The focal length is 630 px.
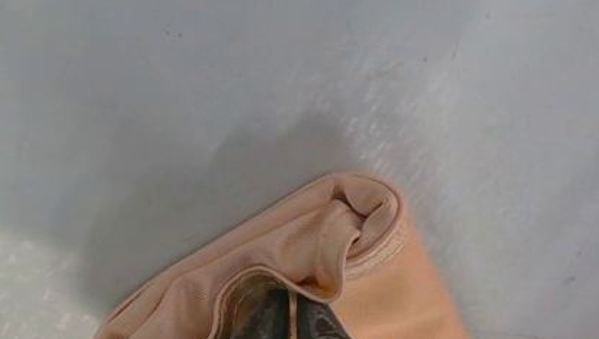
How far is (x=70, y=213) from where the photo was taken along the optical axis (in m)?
0.117

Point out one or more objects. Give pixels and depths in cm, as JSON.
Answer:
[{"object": "napkin", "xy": [246, 282], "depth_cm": 13.4}]

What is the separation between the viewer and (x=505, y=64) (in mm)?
145

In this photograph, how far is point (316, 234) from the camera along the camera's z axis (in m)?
0.137

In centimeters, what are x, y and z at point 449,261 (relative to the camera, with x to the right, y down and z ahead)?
(4.4, 2.7, 18.1)

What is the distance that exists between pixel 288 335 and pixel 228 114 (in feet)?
0.148

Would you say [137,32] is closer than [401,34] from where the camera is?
Yes

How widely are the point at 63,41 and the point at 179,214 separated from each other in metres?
0.043

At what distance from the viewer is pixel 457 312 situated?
0.197m

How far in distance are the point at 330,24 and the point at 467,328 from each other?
0.428 feet

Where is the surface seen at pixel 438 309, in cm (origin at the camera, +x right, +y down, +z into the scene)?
(4.0, 4.0, 17.7)

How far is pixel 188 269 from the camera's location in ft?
0.440

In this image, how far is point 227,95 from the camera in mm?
118

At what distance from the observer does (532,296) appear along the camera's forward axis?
0.705ft

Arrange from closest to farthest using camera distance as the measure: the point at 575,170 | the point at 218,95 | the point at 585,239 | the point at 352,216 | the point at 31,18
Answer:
the point at 31,18, the point at 218,95, the point at 352,216, the point at 575,170, the point at 585,239

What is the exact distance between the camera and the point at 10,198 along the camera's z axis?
0.110m

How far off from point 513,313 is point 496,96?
98 mm

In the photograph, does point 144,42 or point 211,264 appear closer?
point 144,42
